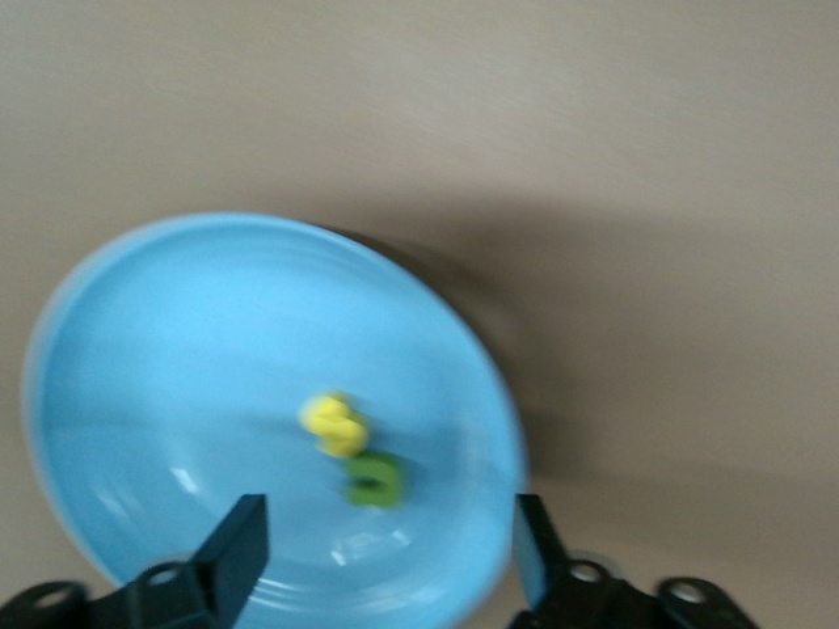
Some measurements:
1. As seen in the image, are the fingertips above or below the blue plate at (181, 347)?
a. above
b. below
b.
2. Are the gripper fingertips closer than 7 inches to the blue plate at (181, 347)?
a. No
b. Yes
b.
